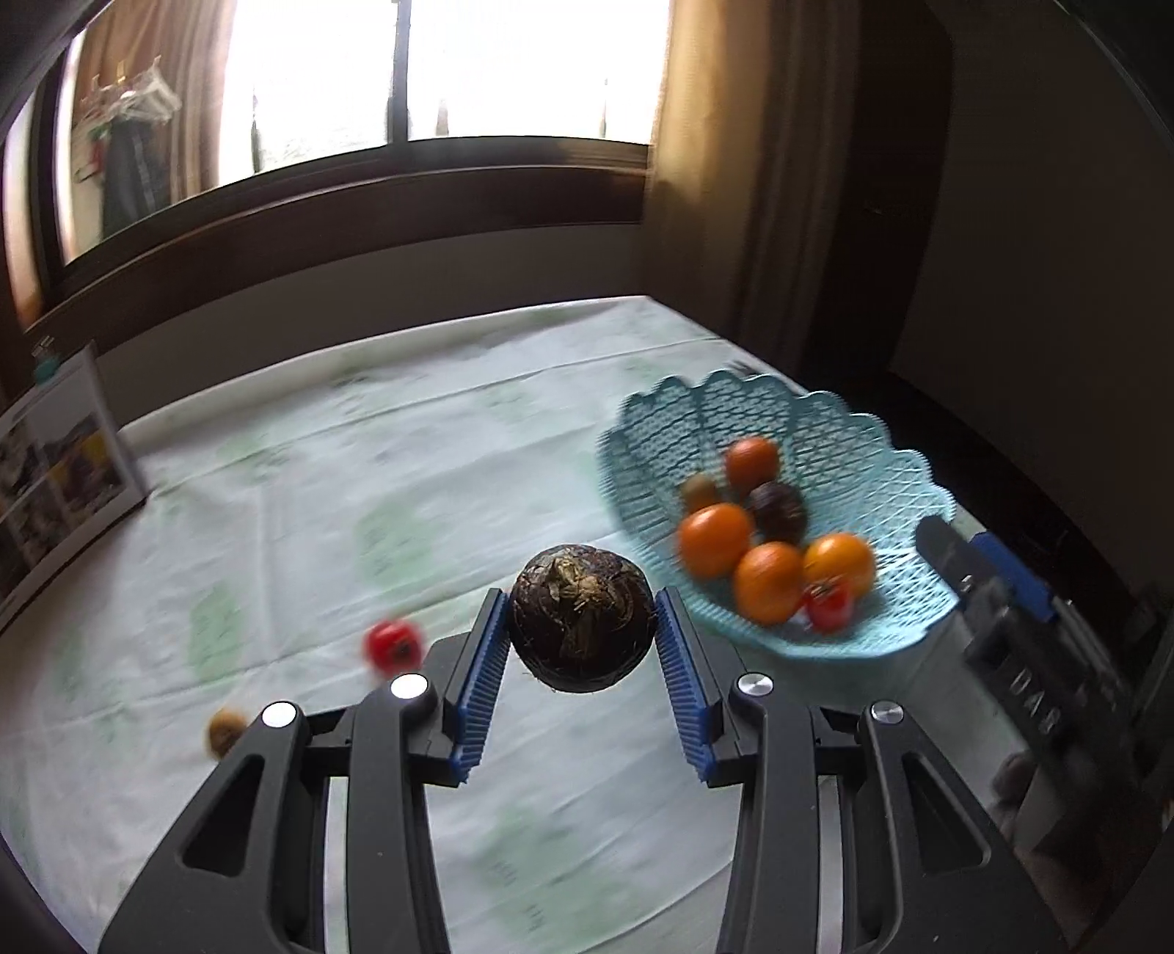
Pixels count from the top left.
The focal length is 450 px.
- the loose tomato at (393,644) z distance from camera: 17.0 centimeters.
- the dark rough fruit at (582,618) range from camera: 10.2 centimeters.
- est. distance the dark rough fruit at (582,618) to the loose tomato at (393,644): 11.0 centimeters.
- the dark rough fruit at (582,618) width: 3.7 centimeters.
